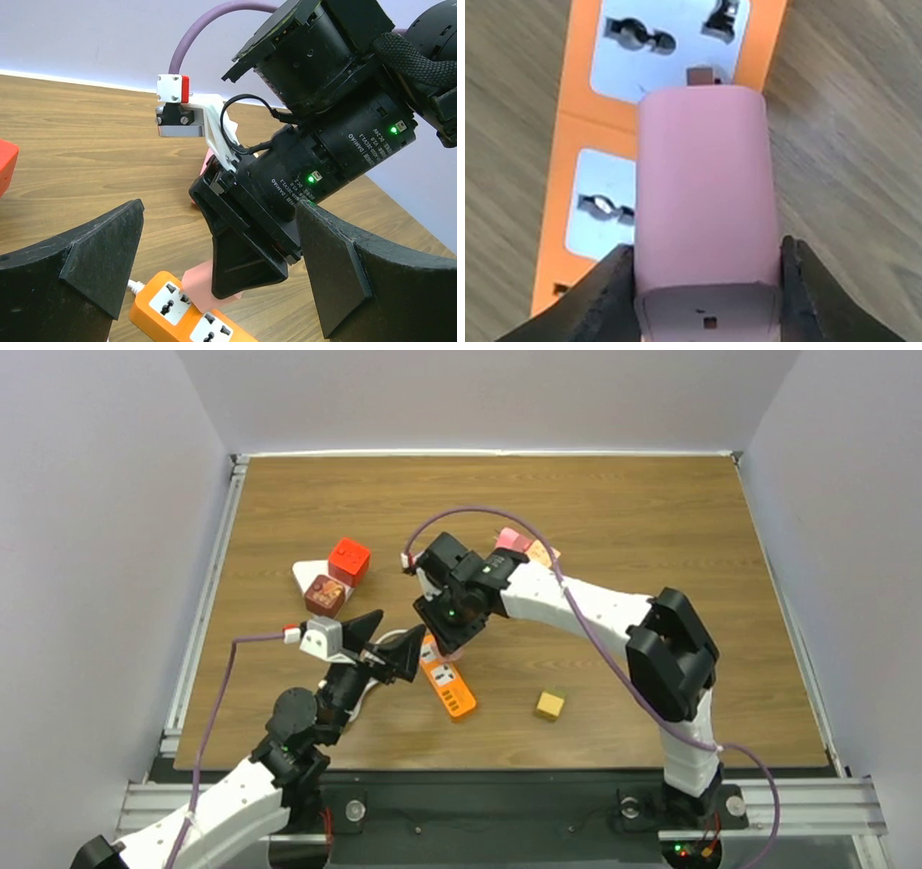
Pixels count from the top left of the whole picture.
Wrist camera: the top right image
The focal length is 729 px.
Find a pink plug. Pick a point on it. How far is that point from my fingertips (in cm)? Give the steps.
Where the fingertips would meet: pixel (712, 260), depth ≈ 14.9 cm
Pink plug: pixel (704, 201), depth ≈ 13.3 cm
Ahead = object depth - fingertip depth = 13.3 - 14.9 = -1.6 cm
Right of the fingertips ≈ -0.1 cm
Down from the fingertips ≈ -1.3 cm
Straight-line distance = √(ahead² + right² + down²) = √((-1.6)² + (-0.1)² + (-1.3)²) = 2.1 cm
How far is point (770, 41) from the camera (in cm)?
16.5
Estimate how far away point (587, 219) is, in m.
0.194
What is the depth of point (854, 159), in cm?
20.8
